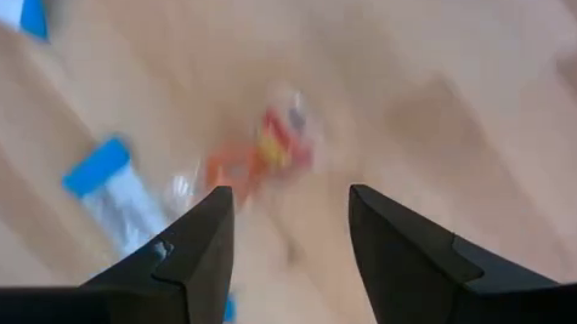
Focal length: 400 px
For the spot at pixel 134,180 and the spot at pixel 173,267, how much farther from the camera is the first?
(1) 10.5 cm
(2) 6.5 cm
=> (1) 10.5 cm
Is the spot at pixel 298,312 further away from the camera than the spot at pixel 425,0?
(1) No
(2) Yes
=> (2) Yes
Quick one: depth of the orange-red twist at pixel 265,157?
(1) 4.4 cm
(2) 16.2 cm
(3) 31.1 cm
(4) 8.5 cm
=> (2) 16.2 cm
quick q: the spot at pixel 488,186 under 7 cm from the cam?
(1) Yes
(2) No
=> (2) No
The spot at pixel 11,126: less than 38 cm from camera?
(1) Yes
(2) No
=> (1) Yes
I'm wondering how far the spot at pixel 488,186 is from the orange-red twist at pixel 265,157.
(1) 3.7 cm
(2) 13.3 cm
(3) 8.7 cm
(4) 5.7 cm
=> (3) 8.7 cm
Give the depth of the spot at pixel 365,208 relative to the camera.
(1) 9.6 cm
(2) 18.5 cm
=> (1) 9.6 cm
